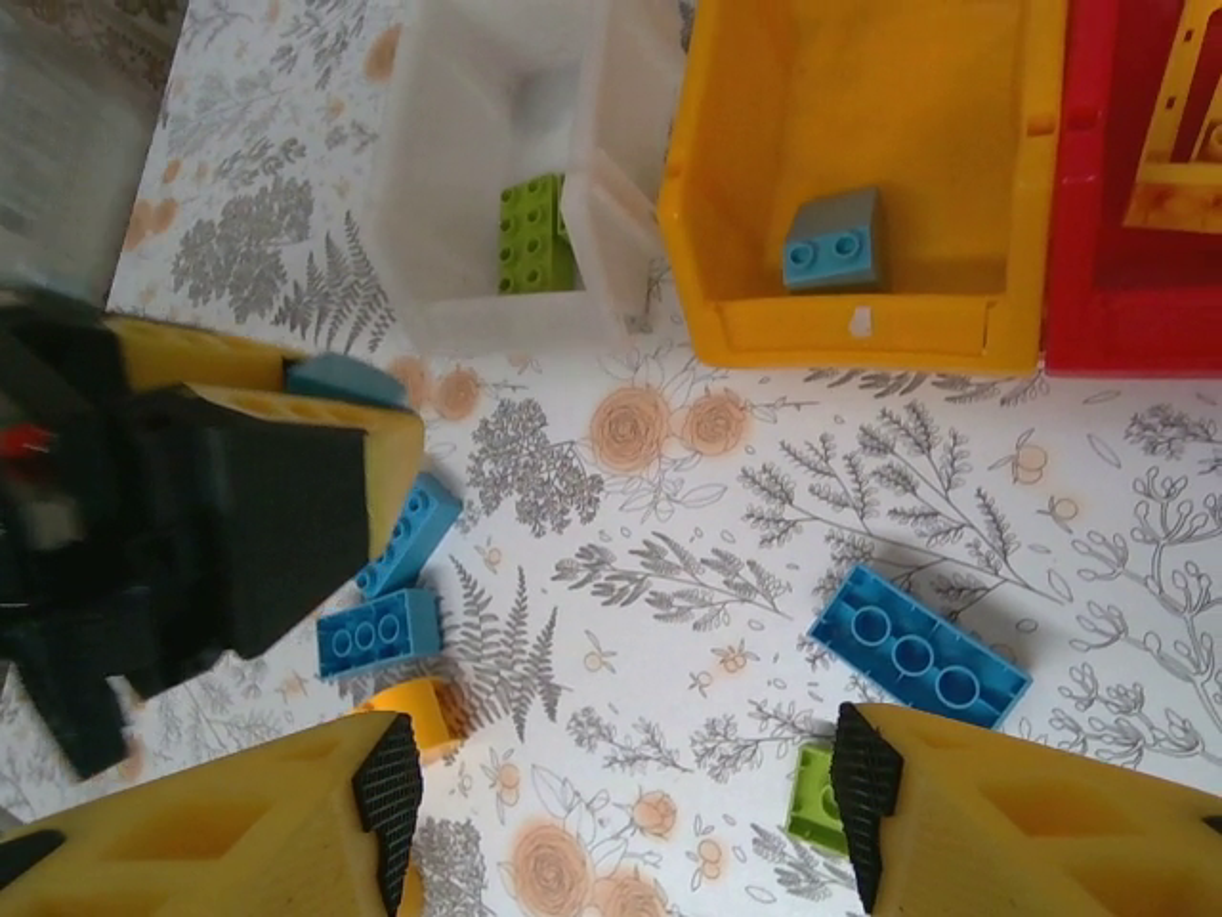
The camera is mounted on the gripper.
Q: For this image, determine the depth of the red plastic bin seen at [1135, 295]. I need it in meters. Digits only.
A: 0.212
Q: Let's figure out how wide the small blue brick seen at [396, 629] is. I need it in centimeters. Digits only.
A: 3.1
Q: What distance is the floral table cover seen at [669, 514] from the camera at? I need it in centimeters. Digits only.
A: 32.1
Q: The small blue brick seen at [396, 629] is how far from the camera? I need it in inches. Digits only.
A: 14.4
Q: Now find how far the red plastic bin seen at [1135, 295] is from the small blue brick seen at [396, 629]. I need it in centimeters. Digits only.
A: 32.6
